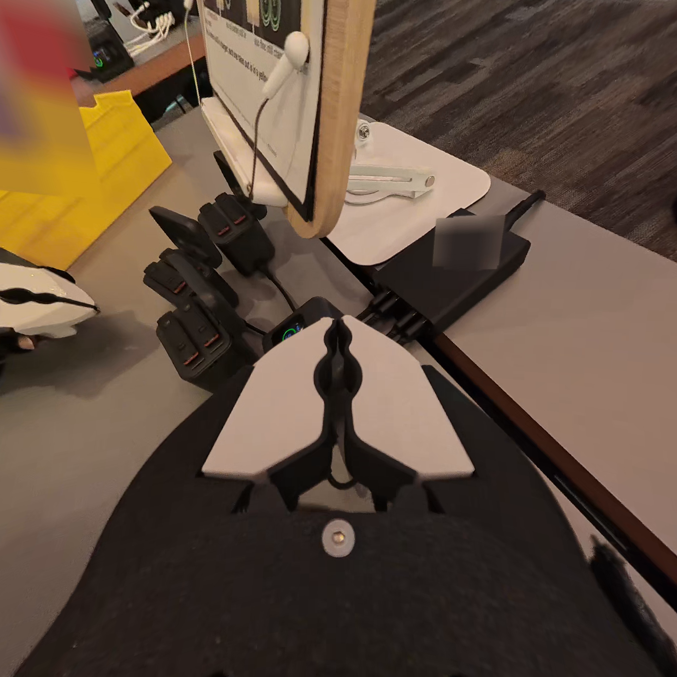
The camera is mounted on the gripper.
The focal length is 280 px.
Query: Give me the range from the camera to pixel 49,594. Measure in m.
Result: about 0.21 m
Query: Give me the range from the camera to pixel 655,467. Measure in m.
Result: about 0.16 m
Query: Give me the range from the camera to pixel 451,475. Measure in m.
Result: about 0.06 m
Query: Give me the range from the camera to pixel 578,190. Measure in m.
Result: about 1.07 m
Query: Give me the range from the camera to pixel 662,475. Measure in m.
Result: about 0.15 m
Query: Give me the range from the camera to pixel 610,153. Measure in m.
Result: about 1.11 m
